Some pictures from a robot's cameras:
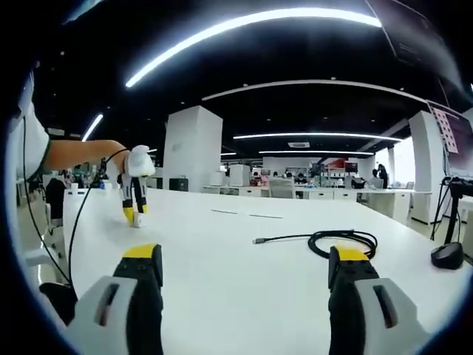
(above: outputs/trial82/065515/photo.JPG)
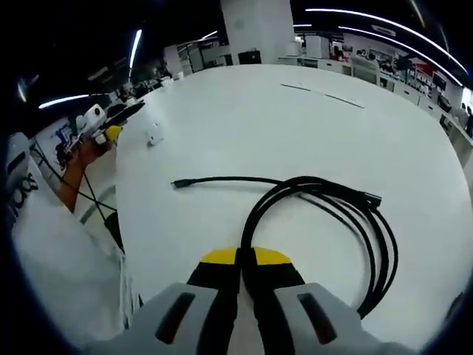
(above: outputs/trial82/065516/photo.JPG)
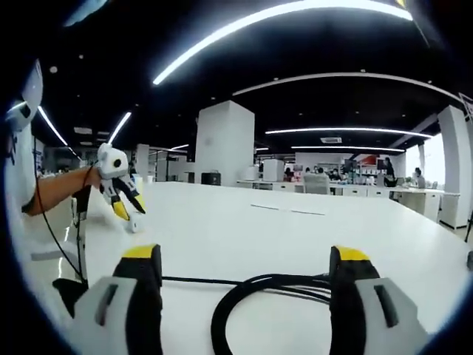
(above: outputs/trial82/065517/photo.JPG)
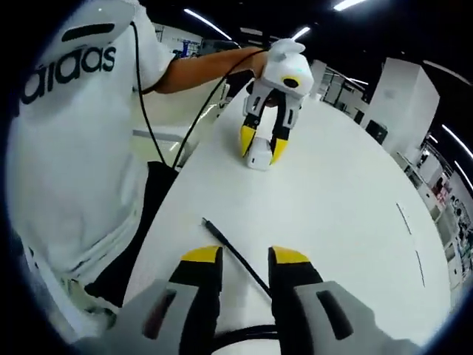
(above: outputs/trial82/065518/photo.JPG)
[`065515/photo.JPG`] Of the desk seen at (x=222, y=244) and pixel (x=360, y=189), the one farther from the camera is pixel (x=360, y=189).
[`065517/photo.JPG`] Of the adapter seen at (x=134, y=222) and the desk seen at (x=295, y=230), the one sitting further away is the desk.
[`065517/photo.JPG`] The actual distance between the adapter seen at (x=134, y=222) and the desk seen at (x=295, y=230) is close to 0.4m.
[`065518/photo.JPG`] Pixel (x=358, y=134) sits 0.8m from the camera.
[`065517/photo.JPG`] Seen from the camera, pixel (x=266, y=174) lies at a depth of 2.8m.
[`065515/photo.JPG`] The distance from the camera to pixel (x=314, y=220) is 0.5m.
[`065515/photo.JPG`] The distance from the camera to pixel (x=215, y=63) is 2.1m.
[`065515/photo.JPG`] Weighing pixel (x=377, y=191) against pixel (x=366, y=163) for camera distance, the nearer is pixel (x=377, y=191).
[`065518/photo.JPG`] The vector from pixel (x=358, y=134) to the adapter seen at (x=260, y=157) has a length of 1.0m.
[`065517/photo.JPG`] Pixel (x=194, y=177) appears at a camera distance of 3.8m.
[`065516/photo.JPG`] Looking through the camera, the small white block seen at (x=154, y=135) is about 0.3m away.
